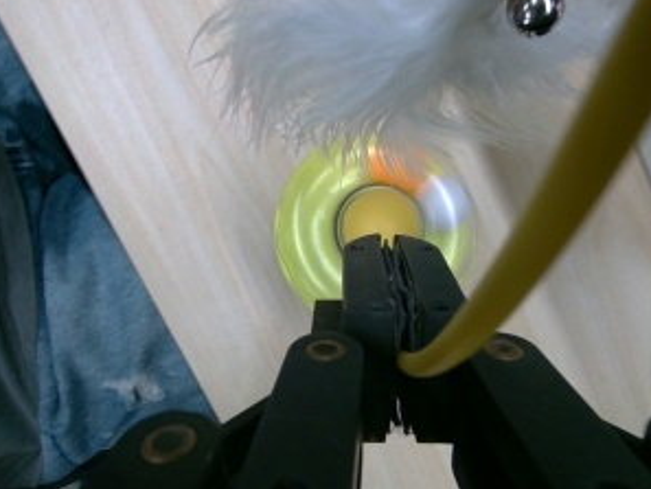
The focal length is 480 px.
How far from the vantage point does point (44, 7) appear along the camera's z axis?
259 mm

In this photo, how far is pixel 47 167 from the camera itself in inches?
13.95

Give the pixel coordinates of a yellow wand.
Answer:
[584,158]

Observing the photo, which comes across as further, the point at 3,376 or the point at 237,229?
the point at 3,376

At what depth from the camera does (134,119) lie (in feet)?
0.866

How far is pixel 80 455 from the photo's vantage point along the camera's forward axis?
0.317 metres

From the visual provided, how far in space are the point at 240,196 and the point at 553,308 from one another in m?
0.189

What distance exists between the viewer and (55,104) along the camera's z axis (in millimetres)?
265

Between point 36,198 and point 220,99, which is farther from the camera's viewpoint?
point 36,198

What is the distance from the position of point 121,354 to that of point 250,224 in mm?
115

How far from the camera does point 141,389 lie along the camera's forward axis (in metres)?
0.295

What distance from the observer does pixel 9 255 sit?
28.1 cm

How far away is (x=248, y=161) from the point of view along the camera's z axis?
26.4cm

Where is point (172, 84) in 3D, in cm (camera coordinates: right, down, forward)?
(-8.3, -8.7, 26.1)

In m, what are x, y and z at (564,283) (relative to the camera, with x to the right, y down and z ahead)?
(0.137, 0.023, 0.267)

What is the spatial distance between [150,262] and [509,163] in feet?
0.684

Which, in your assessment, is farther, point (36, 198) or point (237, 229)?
point (36, 198)

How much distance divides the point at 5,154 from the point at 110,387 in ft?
0.501
